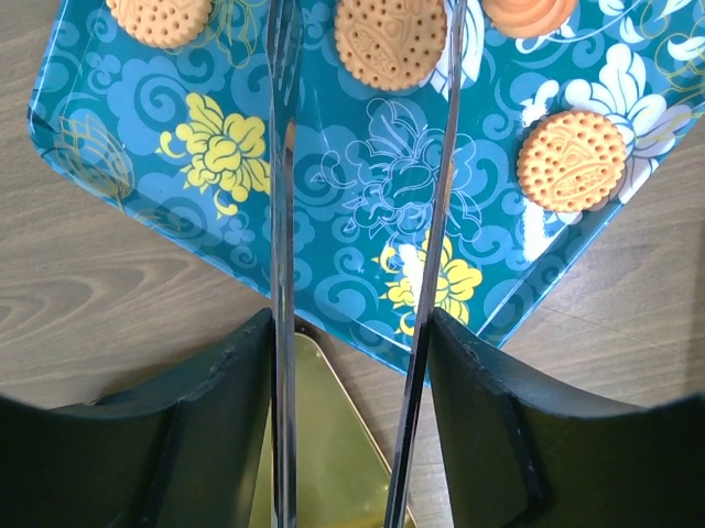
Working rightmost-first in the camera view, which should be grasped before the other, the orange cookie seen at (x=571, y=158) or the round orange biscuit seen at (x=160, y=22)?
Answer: The orange cookie.
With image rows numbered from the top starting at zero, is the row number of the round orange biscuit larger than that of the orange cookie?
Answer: No.
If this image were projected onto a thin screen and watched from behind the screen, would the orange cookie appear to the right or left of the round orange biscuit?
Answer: Left.
